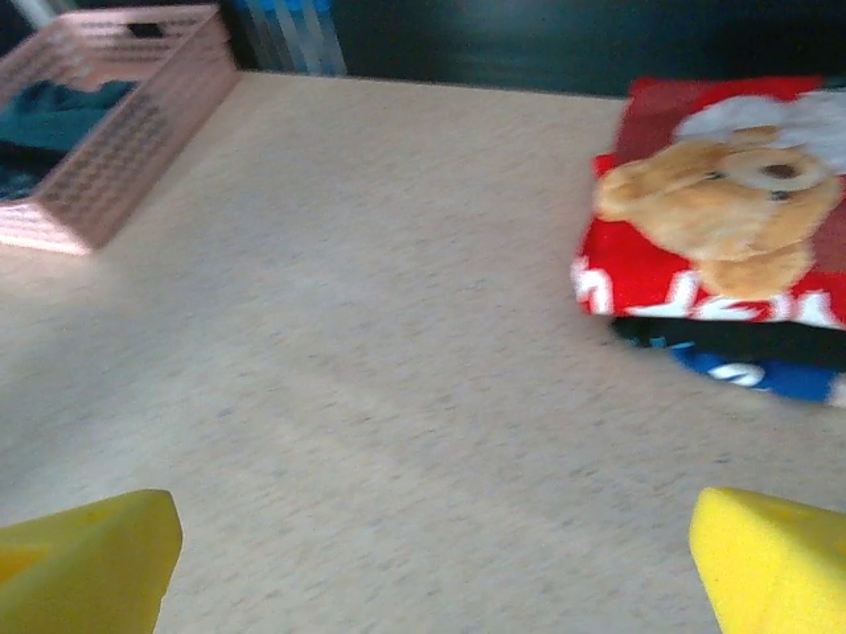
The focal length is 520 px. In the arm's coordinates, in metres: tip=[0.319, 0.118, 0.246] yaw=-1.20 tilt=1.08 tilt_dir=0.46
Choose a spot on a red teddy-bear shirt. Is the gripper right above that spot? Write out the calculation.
Red teddy-bear shirt: at (713, 225)
Going straight down, the gripper lands at: (502, 627)
Offset right in the picture ≈ 0.140 m
Offset up in the picture ≈ 0.186 m
Picture right, in the arm's axes = (cos(yaw), sin(yaw)) = (cos(-1.20), sin(-1.20)) = (0.362, -0.932)
Picture up, in the arm's axes = (-sin(yaw), cos(yaw)) = (0.932, 0.362)
Move = offset right · picture right + offset up · picture up = 0.140 · (0.362, -0.932) + 0.186 · (0.932, 0.362) = (0.224, -0.063) m
Goal = tip + move = (0.319, 0.118) + (0.224, -0.063) = (0.543, 0.055) m
Distance to move = √(0.224² + (-0.063)²) = 0.233 m
Lined up (within 0.02 m)? 0.233 ≥ 0.02, so no
